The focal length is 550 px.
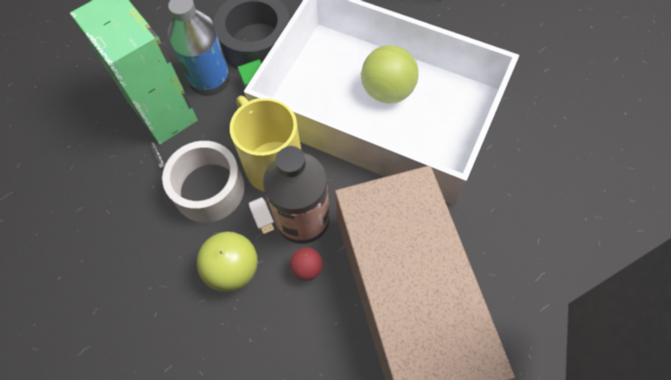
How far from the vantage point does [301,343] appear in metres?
0.64

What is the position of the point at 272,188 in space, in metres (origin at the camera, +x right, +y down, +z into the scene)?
(-0.067, -0.002, 0.585)

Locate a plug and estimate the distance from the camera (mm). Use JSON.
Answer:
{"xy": [262, 215], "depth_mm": 699}

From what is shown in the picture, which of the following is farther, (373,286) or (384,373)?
(384,373)

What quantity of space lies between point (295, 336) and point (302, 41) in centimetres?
42.3

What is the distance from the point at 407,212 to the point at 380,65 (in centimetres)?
21.4

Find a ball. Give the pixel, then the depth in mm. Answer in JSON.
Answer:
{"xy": [305, 264], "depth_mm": 638}

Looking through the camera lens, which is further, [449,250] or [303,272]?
[303,272]

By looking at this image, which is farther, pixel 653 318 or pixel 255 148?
pixel 255 148

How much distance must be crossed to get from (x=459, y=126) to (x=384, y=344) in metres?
0.34

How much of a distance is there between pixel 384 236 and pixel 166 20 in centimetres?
51.5

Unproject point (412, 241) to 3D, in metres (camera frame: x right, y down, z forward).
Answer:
(0.084, 0.056, 0.592)

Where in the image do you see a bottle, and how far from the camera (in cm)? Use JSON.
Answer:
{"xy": [297, 195], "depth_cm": 57.9}

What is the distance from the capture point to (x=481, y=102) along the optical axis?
769 mm

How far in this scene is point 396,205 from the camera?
2.003ft

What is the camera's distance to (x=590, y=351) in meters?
0.48

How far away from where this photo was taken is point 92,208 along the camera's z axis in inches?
28.29

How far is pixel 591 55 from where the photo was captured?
0.80m

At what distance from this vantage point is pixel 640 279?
16.26 inches

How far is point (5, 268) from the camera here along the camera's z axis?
2.253 ft
